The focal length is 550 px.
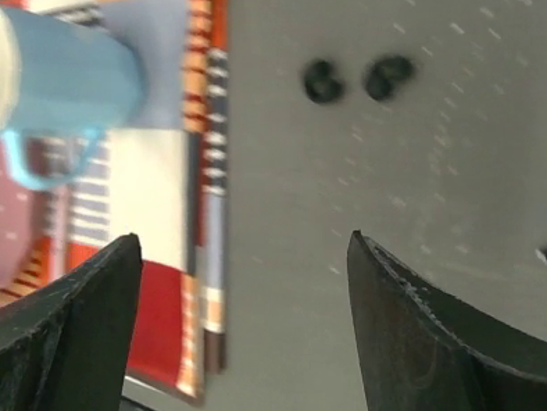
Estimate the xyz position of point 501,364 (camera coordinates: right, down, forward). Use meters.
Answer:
(0.028, 0.020, 0.069)

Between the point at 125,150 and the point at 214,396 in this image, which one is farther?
the point at 125,150

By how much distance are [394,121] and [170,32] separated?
0.564 feet

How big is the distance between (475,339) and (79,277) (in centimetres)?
7.3

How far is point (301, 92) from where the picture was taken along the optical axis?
1.068ft

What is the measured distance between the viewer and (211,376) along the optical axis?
381 millimetres

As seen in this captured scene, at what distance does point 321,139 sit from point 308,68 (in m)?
0.042

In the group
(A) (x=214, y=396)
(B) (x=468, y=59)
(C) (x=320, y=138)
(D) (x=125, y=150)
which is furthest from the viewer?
(D) (x=125, y=150)

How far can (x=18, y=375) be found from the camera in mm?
71

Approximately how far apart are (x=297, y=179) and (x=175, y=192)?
9.8cm

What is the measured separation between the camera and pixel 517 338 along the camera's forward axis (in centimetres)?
8.4

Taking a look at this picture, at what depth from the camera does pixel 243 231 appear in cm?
35.7

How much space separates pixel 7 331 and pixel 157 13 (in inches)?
12.82

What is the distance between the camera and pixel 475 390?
6.7 centimetres

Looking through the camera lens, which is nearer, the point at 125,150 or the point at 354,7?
the point at 354,7

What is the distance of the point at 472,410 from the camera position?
0.068 meters

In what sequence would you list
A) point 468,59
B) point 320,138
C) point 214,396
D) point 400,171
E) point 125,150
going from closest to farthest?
point 468,59, point 400,171, point 320,138, point 214,396, point 125,150

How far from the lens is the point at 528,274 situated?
26.6cm

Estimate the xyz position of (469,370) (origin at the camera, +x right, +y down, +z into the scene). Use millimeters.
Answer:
(24, 20, 69)

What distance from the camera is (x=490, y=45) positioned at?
0.266 m

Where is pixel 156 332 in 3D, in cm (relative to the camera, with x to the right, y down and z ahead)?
(-8.6, 9.2, 40.1)

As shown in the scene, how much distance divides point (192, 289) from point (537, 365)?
0.320m

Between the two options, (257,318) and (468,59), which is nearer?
(468,59)
